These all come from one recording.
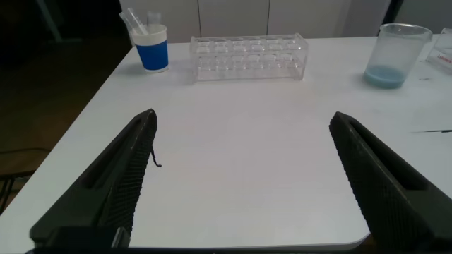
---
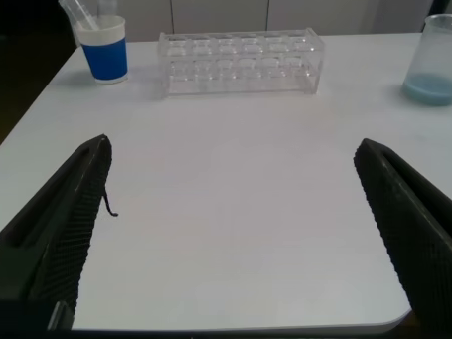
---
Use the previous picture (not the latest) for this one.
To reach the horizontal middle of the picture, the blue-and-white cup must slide right.
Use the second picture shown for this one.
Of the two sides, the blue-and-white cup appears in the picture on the left.
